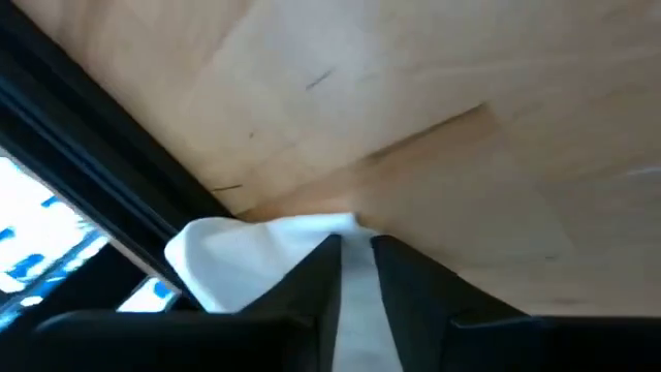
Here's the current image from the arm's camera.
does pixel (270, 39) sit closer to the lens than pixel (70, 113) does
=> Yes.
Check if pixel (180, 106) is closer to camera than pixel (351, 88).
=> No.
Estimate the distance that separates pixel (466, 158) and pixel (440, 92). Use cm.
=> 1.6 centimetres.
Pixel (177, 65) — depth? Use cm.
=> 8.6 centimetres.
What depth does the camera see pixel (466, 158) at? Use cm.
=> 6.8 centimetres.
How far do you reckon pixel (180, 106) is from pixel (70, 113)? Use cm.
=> 4.4 centimetres.
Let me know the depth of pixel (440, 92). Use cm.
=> 6.1 centimetres.
